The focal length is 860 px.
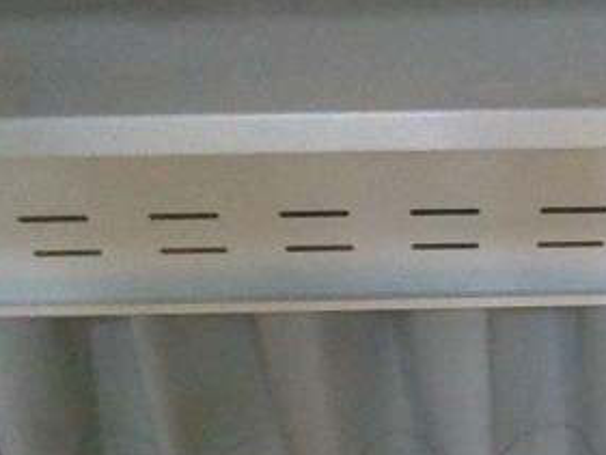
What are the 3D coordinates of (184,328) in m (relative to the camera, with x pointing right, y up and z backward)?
(-0.092, -0.081, -0.699)

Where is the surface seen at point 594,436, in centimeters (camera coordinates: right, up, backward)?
(25.3, -18.2, -70.9)

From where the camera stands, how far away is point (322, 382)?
2.208 feet

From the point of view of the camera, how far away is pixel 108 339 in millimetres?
742

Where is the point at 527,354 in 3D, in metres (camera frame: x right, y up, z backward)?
(0.185, -0.105, -0.690)

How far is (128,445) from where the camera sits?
2.595ft

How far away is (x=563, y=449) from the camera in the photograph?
0.73 metres

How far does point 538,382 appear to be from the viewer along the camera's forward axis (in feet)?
2.33

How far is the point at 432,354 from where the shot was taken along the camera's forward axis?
66.1 centimetres

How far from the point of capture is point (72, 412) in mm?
745

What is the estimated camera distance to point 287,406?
2.282ft

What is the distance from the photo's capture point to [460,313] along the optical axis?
0.63 m
